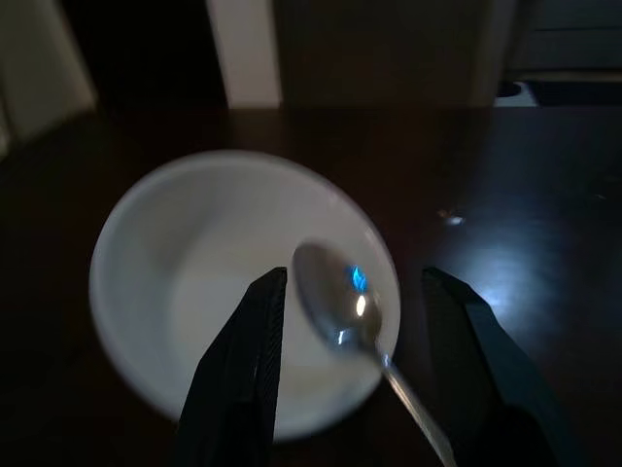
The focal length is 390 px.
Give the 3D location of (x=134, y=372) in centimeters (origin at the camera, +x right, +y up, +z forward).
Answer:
(-7.1, -5.7, 15.7)

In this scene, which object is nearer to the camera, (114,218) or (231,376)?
(231,376)

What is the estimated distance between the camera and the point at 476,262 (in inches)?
10.78

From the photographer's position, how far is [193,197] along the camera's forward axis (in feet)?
0.724

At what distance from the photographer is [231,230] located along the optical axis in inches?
9.27

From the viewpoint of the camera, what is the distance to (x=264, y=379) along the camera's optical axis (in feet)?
0.247

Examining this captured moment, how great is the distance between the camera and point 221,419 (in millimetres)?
63

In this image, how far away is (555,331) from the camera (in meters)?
0.224

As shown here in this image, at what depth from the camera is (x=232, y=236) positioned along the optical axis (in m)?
0.235

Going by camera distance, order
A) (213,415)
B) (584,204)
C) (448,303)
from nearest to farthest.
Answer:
1. (213,415)
2. (448,303)
3. (584,204)

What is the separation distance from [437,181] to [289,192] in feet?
0.602

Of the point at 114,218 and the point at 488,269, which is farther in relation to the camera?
the point at 488,269

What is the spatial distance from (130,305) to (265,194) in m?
0.094

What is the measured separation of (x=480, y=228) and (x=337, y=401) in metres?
0.196

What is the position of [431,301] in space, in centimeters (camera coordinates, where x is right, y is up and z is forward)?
(3.1, -1.8, 10.1)

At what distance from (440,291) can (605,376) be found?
0.573ft

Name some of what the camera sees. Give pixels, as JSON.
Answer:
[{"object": "metal spoon", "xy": [342, 304]}]

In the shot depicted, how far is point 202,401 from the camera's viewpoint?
0.066m
